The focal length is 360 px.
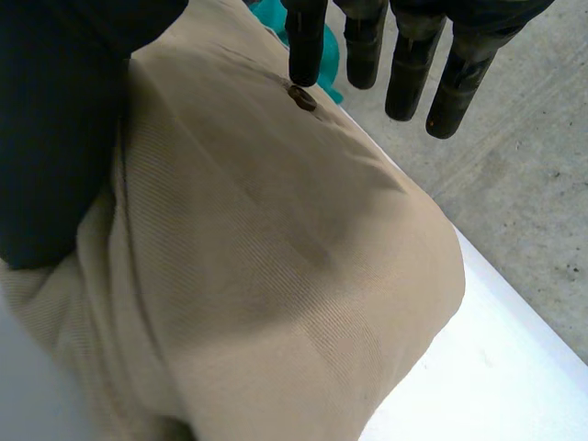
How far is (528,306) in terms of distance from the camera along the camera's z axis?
51.4cm

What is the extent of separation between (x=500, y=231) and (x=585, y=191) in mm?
118

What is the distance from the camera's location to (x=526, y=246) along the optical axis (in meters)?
0.533

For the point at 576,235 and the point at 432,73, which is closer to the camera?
the point at 576,235

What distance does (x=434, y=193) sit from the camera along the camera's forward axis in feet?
2.017

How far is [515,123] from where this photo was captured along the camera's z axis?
54.5 cm

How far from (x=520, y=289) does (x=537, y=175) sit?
172mm

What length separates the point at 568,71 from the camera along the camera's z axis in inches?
20.05

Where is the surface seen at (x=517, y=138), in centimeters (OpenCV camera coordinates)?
(34.4, -12.0, 54.4)

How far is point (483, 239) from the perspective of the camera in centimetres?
56.7

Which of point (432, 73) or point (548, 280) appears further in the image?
point (432, 73)

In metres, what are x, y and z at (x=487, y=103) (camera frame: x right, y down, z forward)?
(0.312, -0.181, 0.570)

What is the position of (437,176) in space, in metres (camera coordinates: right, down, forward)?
(0.249, -0.069, 0.613)

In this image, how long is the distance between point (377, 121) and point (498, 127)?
0.205 m

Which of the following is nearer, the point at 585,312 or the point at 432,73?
the point at 585,312

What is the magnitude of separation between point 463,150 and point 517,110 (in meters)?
0.093

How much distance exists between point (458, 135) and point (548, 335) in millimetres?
321

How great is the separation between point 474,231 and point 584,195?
14.8cm

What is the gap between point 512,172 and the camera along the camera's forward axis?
0.547m

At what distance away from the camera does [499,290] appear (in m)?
0.455

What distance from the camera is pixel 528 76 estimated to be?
1.762ft
